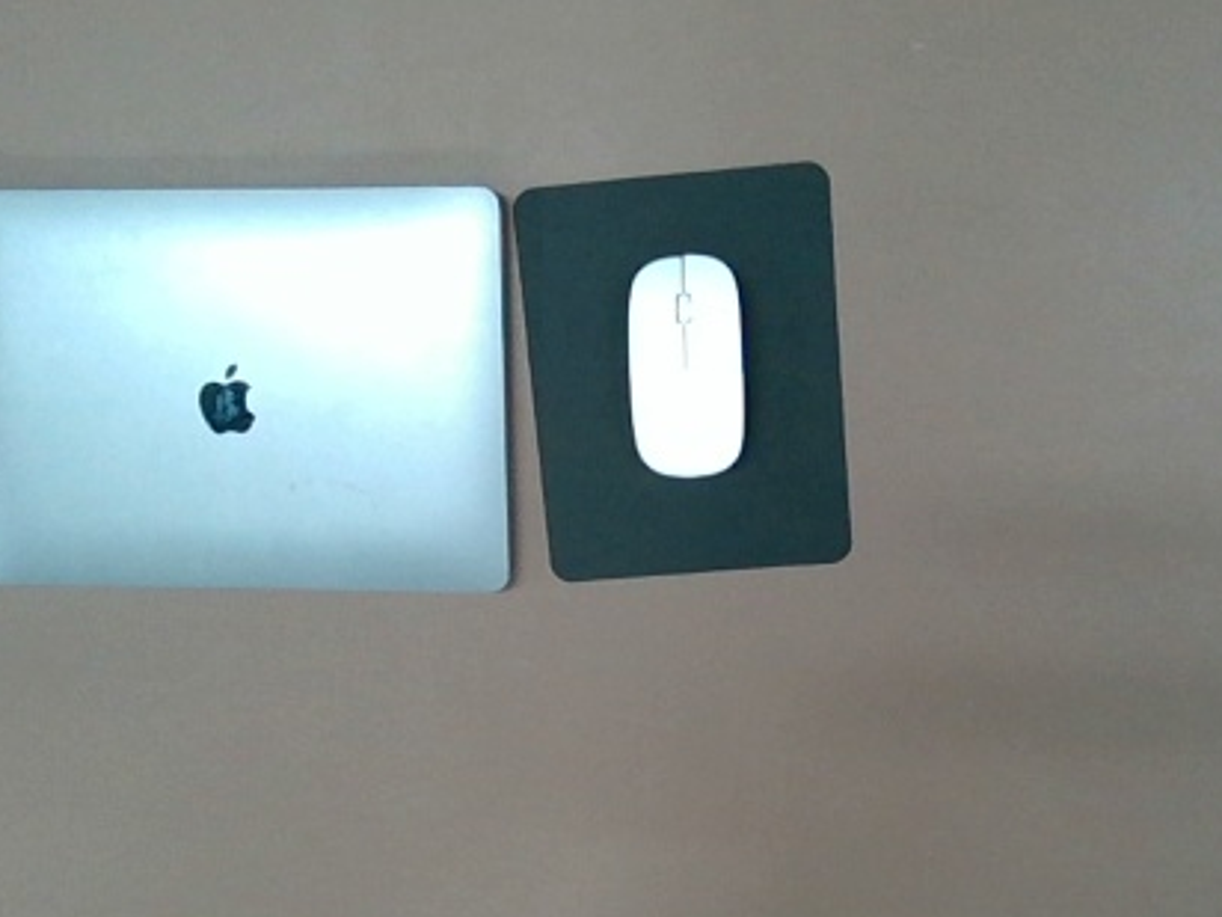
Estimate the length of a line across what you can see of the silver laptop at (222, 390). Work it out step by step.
Real size: about 21.1 cm
Edges: (221, 192), (223, 587)
Apparent size = sqrt((223 - 221)^2 + (587 - 192)^2) = 395 px
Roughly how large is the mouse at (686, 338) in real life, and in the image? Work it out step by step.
Real size: about 11.2 cm
Edges: (686, 256), (686, 476)
Apparent size = 476 - 256 = 220 px
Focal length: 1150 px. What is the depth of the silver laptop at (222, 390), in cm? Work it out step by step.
Distance = focal length * real size / apparent size = 1150 * 21.1 / 395 = 61.4 cm
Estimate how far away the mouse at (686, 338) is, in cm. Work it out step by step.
Distance = focal length * real size / apparent size = 1150 * 11.2 / 220 = 58.5 cm
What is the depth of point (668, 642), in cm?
64.0
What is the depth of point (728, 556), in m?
0.629
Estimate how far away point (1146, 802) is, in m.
0.645
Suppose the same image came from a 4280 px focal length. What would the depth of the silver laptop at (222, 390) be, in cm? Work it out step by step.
Distance = focal length * real size / apparent size = 4280 * 21.1 / 395 = 228.6 cm
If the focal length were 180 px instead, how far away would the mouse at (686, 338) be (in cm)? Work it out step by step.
Distance = focal length * real size / apparent size = 180 * 11.2 / 220 = 9.2 cm
